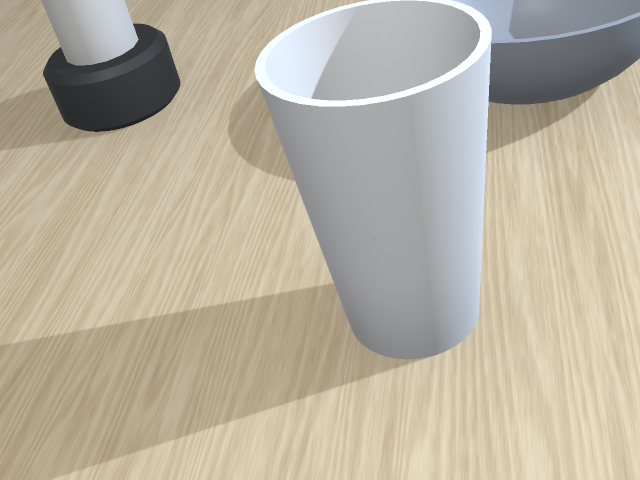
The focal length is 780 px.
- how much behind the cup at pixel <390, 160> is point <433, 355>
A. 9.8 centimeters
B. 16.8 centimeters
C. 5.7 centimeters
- C. 5.7 centimeters
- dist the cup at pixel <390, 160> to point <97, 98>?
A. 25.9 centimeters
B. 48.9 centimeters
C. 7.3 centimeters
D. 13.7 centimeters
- A. 25.9 centimeters
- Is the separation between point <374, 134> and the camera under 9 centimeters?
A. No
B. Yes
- A. No
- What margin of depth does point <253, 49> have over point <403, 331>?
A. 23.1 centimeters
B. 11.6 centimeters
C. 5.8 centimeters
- A. 23.1 centimeters
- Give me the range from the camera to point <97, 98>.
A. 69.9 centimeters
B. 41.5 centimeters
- B. 41.5 centimeters
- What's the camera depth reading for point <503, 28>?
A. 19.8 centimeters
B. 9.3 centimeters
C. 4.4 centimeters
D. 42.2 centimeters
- D. 42.2 centimeters
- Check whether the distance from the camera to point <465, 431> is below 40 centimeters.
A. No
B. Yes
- B. Yes
